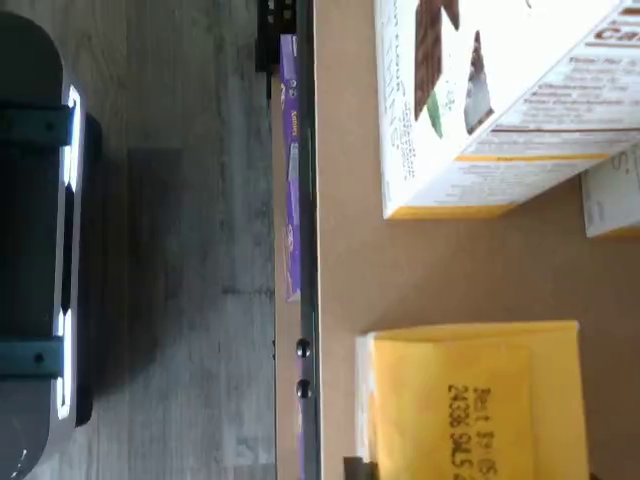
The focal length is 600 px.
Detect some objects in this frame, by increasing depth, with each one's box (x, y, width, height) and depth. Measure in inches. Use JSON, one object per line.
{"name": "white cardboard box", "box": [375, 0, 265, 218], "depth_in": 5.7}
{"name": "white cardboard box", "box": [582, 145, 58, 92], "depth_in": 10.1}
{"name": "purple box", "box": [280, 35, 20, 266], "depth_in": 29.6}

